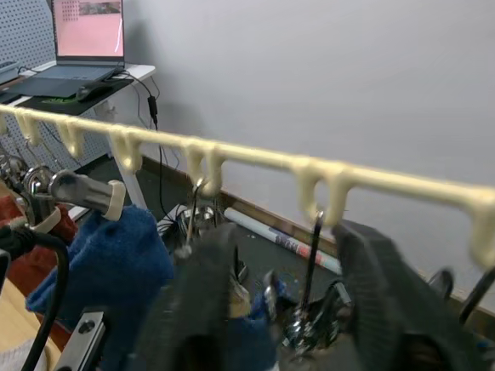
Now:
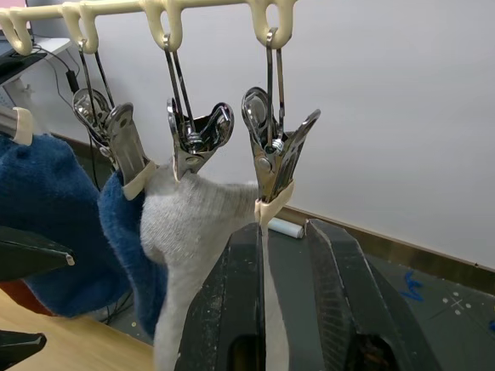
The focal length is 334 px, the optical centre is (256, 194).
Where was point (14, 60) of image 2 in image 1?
[105, 85]
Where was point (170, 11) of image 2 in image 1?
moved
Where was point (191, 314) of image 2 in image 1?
on the gripper
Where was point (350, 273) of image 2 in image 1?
on the gripper
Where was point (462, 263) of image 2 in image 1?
out of view
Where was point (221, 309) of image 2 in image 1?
on the gripper
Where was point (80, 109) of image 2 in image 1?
moved
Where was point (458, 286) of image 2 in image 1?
out of view
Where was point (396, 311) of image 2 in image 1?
on the gripper
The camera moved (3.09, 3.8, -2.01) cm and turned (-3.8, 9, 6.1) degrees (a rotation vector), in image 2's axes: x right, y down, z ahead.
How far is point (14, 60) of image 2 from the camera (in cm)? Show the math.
Match in image 1: (105, 85)
Lens distortion: too large to triangulate
Depth ≈ 89.2 cm
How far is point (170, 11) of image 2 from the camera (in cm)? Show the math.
Match in image 1: it moved, so can't triangulate
Depth ≈ 12.5 cm
